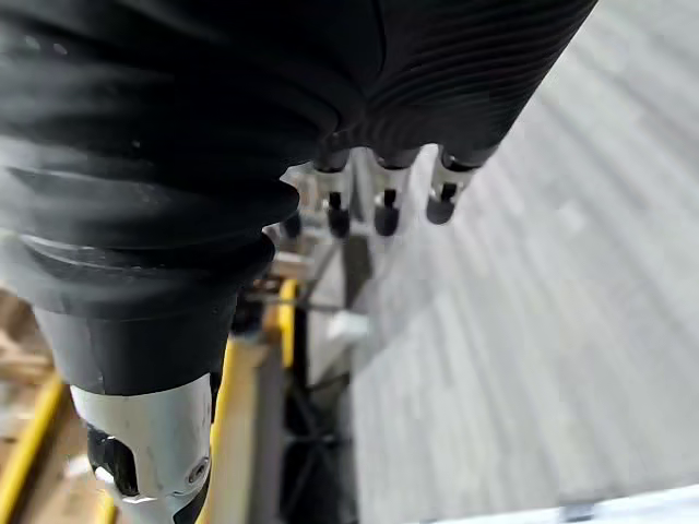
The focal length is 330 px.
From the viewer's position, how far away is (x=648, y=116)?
2.227ft

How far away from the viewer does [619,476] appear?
62.0 cm

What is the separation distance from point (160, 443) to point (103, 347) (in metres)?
0.035

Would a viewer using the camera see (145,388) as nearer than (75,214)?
No

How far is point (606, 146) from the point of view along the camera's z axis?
0.748 metres

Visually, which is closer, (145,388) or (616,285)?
(145,388)

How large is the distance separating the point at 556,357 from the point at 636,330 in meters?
0.176

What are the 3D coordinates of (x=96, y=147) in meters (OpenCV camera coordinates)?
(-0.035, -0.019, 0.047)

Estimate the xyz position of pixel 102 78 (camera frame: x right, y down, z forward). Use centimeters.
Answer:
(-3.0, -2.5, 4.1)

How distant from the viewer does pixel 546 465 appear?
2.474 ft

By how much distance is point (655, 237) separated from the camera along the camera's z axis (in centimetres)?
63.5

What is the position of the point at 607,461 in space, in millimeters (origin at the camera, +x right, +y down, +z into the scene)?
(520, 360, 643)

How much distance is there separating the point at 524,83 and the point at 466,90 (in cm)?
1.4

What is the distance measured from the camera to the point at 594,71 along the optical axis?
2.623 feet

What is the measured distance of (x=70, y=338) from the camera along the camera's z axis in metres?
0.065

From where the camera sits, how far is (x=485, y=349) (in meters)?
0.973

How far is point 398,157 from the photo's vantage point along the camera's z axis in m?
0.107

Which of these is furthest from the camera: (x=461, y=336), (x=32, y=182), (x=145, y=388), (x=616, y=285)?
(x=461, y=336)

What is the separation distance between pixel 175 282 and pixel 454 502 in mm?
1187

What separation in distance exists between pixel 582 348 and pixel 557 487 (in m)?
0.309

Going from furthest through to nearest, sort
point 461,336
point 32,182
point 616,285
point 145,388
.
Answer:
1. point 461,336
2. point 616,285
3. point 145,388
4. point 32,182

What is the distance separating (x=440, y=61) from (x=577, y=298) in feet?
2.854

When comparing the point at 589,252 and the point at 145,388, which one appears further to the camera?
the point at 589,252
